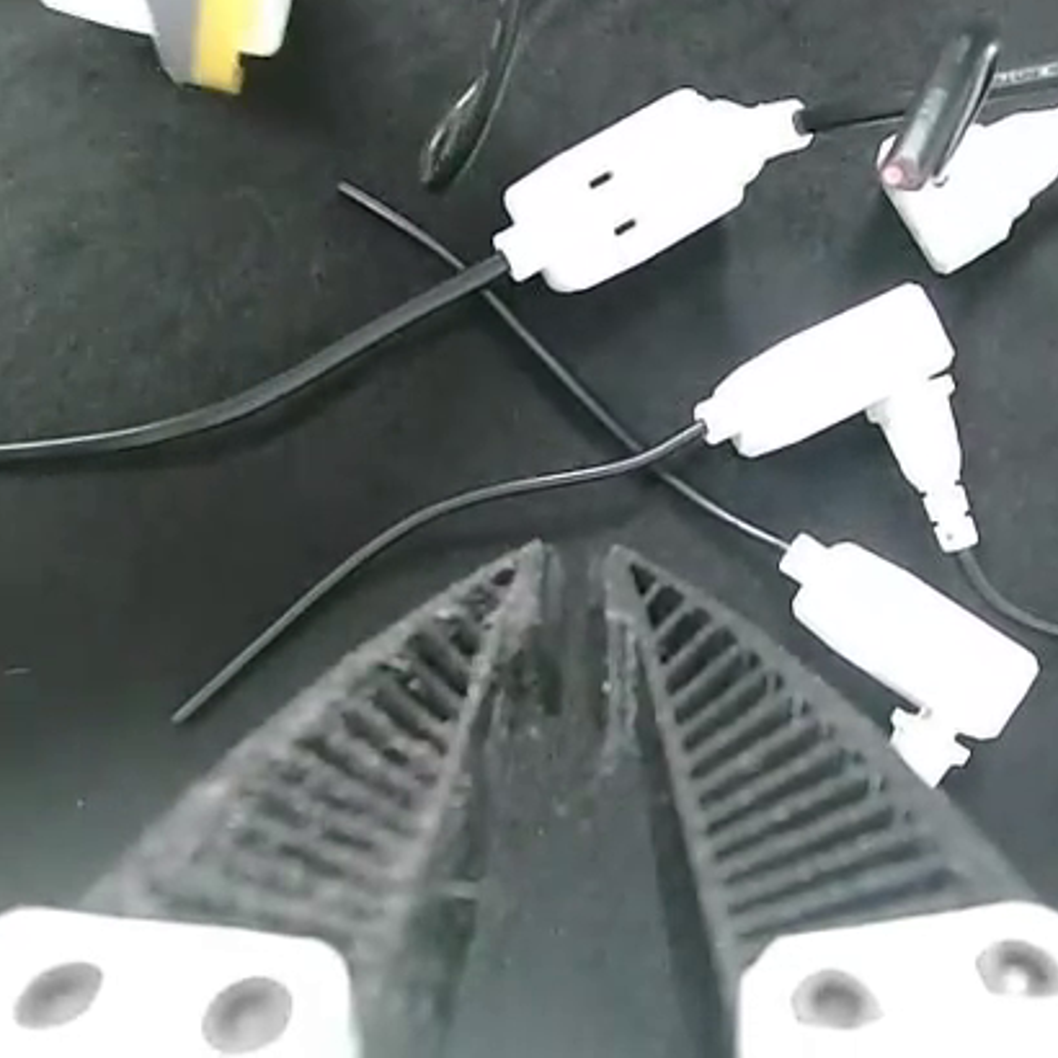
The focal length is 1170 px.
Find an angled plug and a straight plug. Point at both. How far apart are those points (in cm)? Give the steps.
Angled plug: pixel (832, 367), depth ≈ 26.2 cm
Straight plug: pixel (912, 638), depth ≈ 25.0 cm
Gap in the image plane ≈ 6.0 cm
Depth gap = 26.2 − 25.0 = 1.2 cm
Straight-line distance = √(gap in the image plane² + depth gap²) = √(6.0² + 1.2²) = 6.1 cm
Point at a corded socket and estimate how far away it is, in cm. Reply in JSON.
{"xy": [648, 189], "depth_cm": 26.1}
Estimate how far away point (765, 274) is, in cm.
28.9
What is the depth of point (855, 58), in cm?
30.4
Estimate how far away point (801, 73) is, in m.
0.30
